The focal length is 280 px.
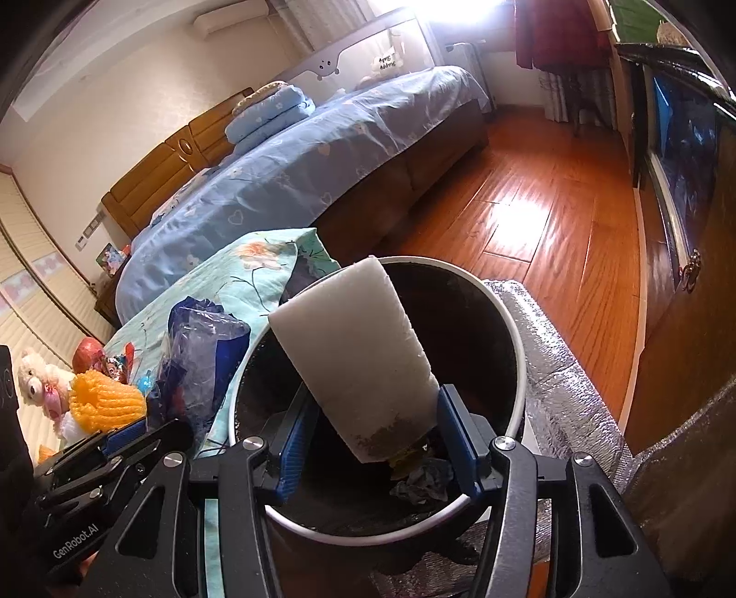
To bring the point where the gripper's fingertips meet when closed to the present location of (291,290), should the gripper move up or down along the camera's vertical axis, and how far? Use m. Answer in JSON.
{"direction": "up", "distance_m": 0.073}

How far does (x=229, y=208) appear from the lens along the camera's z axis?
561mm

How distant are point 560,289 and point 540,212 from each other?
0.38 metres

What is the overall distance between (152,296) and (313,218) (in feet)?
1.47

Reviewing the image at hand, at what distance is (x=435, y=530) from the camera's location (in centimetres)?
10.1

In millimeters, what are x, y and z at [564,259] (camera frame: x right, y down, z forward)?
(561, -166, 689)

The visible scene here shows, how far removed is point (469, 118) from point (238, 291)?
142.9 centimetres

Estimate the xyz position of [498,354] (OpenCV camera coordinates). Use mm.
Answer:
(80, 25, 169)

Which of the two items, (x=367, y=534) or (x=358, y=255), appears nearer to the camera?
(x=367, y=534)

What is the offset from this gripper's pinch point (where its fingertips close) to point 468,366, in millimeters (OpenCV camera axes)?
(77, 6, 96)

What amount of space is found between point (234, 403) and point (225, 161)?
91.37 inches

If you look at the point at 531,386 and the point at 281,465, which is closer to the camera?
the point at 281,465

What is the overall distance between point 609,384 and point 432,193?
102.1 centimetres

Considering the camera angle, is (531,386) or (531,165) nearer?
(531,386)

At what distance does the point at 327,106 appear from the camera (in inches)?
55.11

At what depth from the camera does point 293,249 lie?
366 millimetres

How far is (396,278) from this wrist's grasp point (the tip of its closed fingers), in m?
0.12

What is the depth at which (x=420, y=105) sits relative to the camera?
0.86 m

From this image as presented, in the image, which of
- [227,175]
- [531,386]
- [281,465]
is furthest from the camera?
[227,175]

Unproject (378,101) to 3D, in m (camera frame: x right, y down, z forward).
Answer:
(0.015, -0.741, 0.777)

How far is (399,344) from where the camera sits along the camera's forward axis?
10.9 cm

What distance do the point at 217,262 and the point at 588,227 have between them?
1.03m

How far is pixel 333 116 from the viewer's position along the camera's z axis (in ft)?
2.31

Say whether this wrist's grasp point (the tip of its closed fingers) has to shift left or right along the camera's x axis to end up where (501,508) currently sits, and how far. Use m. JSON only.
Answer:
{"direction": "right", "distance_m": 0.030}

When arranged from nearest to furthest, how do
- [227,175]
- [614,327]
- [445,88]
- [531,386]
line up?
[531,386] < [614,327] < [227,175] < [445,88]

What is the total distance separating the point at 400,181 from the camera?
934 millimetres

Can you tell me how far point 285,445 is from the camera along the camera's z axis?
0.08 metres
